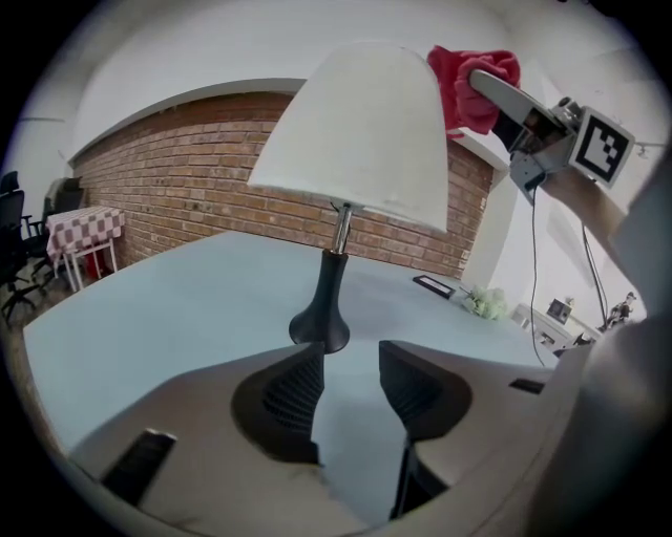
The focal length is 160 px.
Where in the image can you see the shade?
[352,137]

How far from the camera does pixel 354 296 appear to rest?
378mm

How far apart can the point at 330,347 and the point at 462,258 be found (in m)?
0.893

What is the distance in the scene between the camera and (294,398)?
6.7 centimetres

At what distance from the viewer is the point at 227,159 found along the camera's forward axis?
55.7 centimetres

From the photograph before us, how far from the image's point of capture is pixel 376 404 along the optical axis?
0.147 m

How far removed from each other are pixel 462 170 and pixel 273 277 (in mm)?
950

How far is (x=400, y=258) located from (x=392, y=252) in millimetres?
57

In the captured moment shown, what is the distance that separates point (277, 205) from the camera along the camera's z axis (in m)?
0.646

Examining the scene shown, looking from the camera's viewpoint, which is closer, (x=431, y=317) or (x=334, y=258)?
(x=334, y=258)

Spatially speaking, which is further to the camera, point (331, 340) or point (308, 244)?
point (308, 244)

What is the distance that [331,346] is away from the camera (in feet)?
0.690

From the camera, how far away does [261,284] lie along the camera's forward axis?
1.071 ft

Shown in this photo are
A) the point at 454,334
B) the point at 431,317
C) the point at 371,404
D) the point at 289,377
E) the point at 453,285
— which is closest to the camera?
the point at 289,377

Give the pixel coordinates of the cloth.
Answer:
(463, 97)

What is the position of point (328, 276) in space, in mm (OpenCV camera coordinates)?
(-22, 16, 204)

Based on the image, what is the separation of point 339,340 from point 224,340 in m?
0.165

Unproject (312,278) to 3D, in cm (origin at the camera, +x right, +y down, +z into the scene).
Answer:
(-8.7, 3.8, 41.5)

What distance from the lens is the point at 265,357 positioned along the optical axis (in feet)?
0.224
